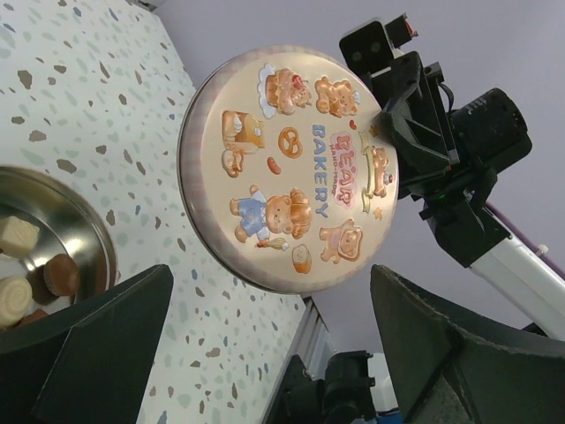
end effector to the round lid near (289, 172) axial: 2.0 in
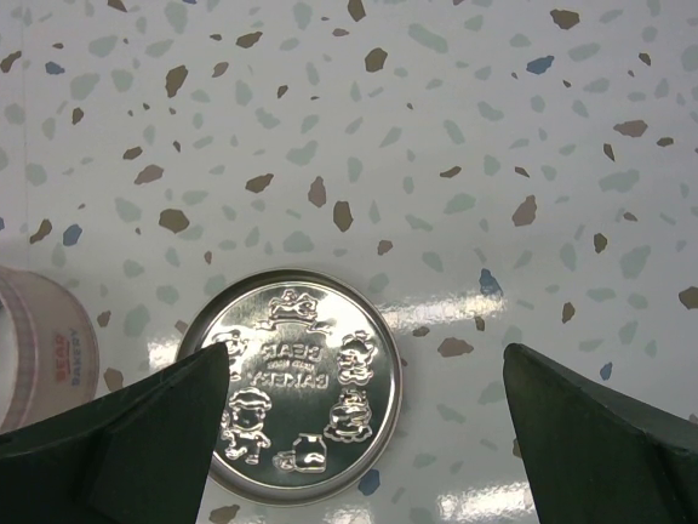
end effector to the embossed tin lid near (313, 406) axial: 2.0 in
